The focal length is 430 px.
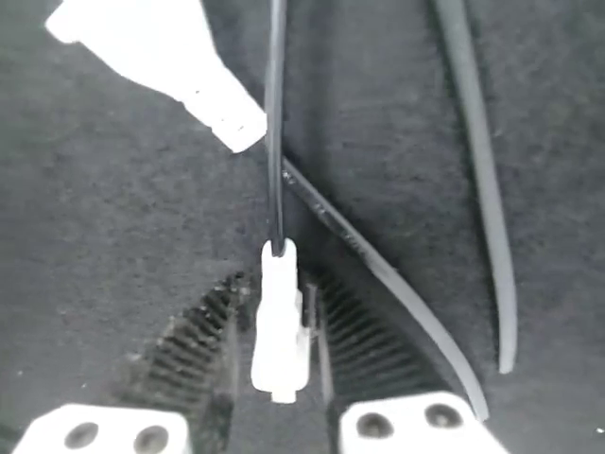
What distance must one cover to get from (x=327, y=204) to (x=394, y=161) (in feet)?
0.059

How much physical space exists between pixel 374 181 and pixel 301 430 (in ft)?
0.341

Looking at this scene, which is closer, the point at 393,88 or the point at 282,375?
the point at 393,88

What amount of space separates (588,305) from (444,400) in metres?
0.059

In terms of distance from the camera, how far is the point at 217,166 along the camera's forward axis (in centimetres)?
9.6

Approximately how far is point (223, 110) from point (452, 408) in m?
0.072

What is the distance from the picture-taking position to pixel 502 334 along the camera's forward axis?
120mm

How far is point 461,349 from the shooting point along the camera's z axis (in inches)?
4.92

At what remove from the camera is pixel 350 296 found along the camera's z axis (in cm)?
10.9

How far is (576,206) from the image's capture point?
0.315 ft

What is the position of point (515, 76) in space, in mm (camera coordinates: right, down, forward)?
(41, -27, 81)

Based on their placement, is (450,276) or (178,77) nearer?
(178,77)

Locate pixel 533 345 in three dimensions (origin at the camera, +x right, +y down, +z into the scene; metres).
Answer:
(0.067, 0.035, 0.122)

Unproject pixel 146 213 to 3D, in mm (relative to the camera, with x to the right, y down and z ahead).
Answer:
(-37, -2, 105)

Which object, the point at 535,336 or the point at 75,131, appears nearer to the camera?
the point at 75,131

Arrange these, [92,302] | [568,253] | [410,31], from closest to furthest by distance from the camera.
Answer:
[410,31] < [568,253] < [92,302]

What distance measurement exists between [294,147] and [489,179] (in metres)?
0.042

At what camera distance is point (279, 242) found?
0.332ft

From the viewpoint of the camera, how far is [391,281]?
0.111 metres

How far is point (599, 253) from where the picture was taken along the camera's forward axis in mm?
103

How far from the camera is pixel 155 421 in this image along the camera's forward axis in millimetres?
74

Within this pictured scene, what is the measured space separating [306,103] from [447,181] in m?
0.035

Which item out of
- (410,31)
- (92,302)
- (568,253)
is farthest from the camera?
(92,302)
